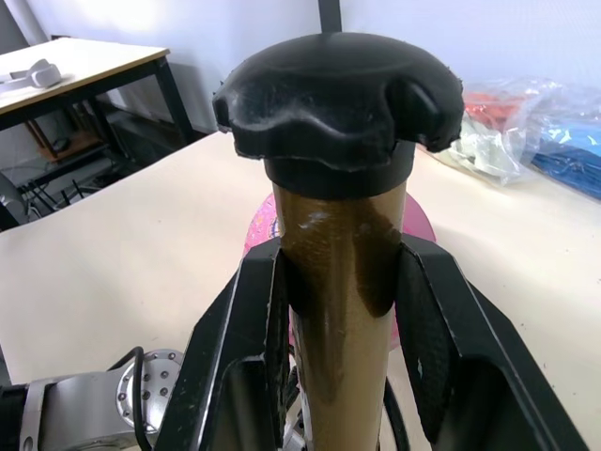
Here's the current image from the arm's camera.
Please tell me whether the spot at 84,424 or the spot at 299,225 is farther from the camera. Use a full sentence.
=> In this photo, of the spot at 84,424 and the spot at 299,225, the more distant one is the spot at 84,424.
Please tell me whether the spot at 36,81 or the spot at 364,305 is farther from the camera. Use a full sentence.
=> In this photo, of the spot at 36,81 and the spot at 364,305, the more distant one is the spot at 36,81.
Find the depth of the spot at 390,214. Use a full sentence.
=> The z-distance from the camera to the spot at 390,214 is 7.5 centimeters.
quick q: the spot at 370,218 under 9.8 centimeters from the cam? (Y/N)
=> Y
